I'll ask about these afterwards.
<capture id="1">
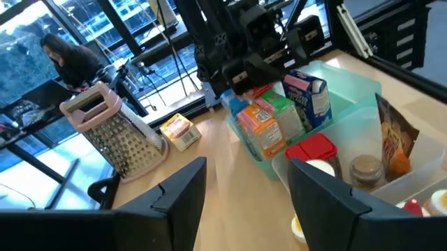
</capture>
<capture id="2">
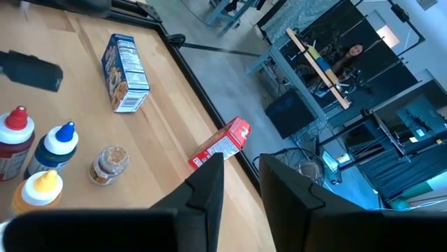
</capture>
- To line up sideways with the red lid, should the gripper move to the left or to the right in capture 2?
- Left
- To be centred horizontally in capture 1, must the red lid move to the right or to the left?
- Left
